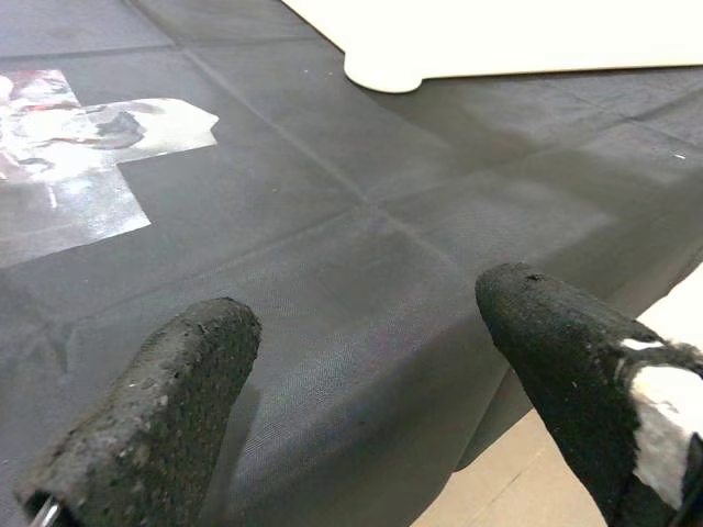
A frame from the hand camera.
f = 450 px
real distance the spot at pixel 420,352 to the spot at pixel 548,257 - 83 mm
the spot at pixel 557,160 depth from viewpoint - 255 mm
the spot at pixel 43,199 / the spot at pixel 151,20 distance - 207 mm
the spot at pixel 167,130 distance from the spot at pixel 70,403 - 142 mm
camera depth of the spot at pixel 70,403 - 111 mm
